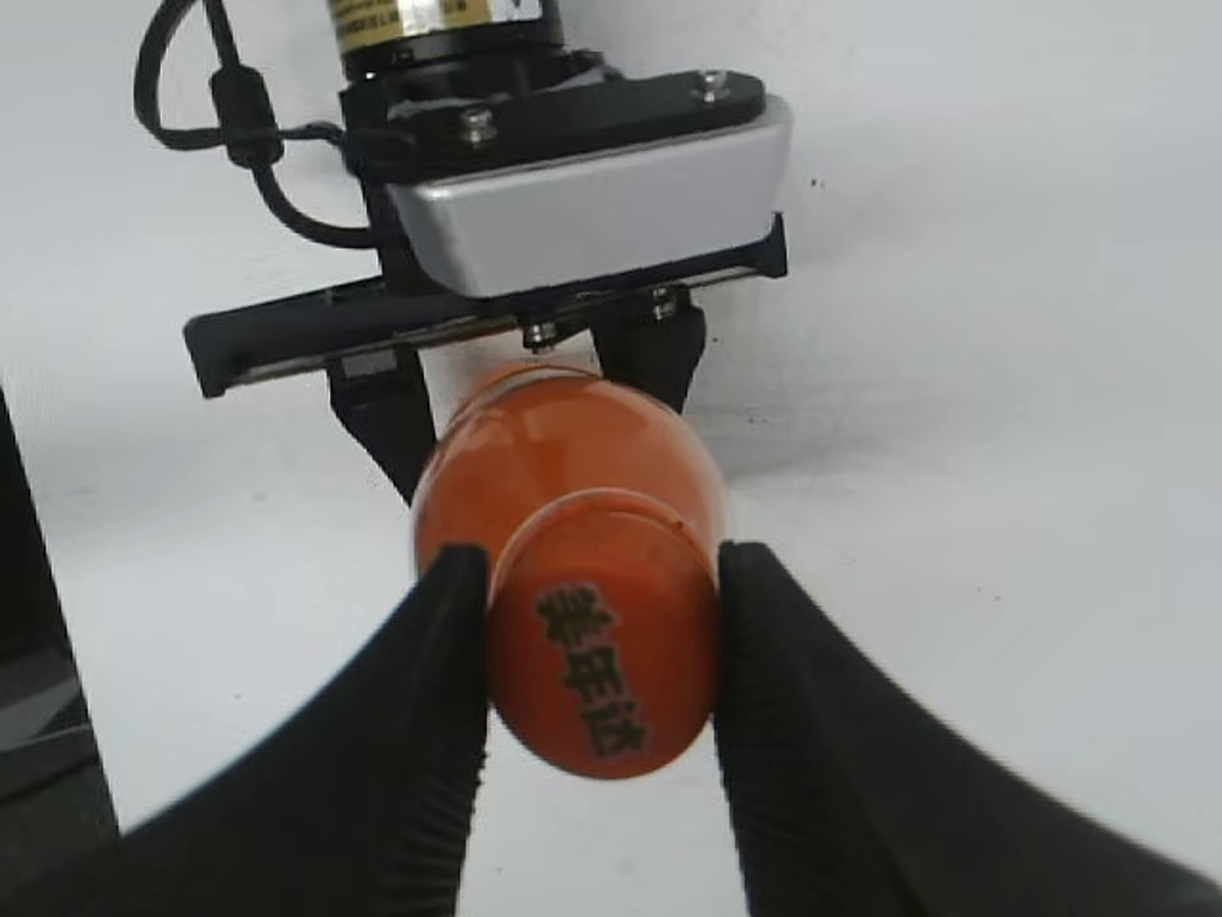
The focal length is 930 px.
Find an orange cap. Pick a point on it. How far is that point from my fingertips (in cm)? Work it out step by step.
Where the fingertips would meet: pixel (606, 620), depth ≈ 12.1 cm
Orange cap: pixel (604, 621), depth ≈ 10.7 cm
Ahead = object depth − fingertip depth = 10.7 − 12.1 = -1.4 cm
Right of the fingertips ≈ 0.0 cm
Down from the fingertips ≈ -0.3 cm
Total distance = √(ahead² + right² + down²) = √((-1.4)² + 0.0² + (-0.3)²) = 1.4 cm
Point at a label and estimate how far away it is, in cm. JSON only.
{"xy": [371, 29], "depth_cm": 22.6}
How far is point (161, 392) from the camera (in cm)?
33.0
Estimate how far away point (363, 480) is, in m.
0.340
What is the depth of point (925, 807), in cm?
6.7
